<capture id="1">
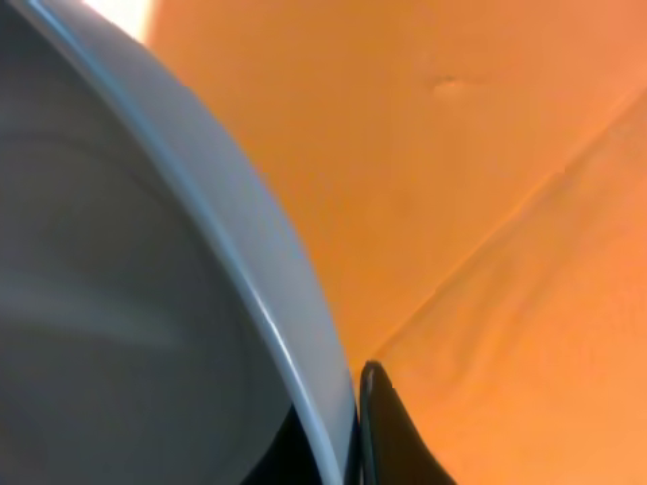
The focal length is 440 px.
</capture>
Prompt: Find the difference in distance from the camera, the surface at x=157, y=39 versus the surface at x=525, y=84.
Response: 0.140 m

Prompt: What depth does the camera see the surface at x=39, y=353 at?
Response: 0.156 m

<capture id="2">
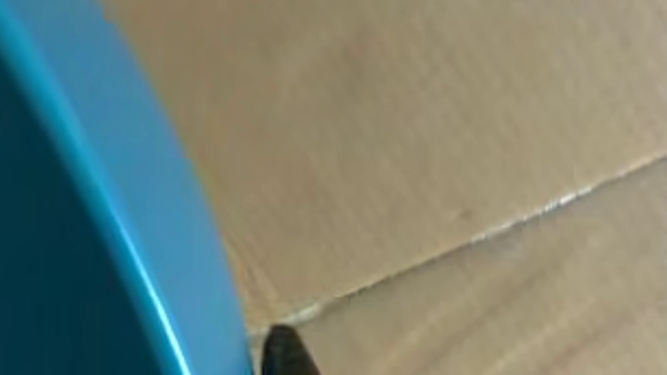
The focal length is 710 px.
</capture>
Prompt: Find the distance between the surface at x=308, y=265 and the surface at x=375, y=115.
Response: 0.074 m

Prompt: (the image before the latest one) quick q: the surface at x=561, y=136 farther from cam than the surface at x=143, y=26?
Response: no

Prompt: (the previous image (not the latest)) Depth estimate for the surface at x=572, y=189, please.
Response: 0.322 m

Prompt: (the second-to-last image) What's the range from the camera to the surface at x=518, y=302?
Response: 0.379 m

